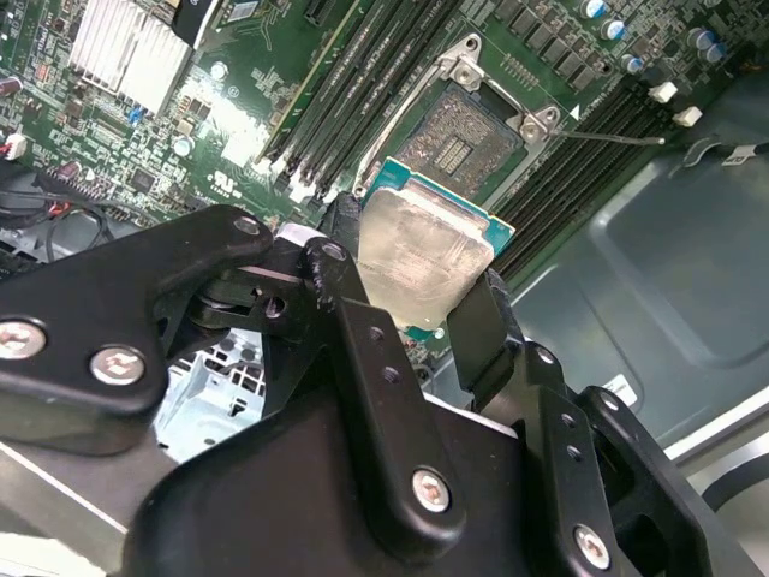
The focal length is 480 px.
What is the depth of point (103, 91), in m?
0.239
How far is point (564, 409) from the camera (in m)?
0.096
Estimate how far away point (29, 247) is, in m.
0.270
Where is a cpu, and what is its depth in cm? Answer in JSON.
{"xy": [423, 255], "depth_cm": 14.5}
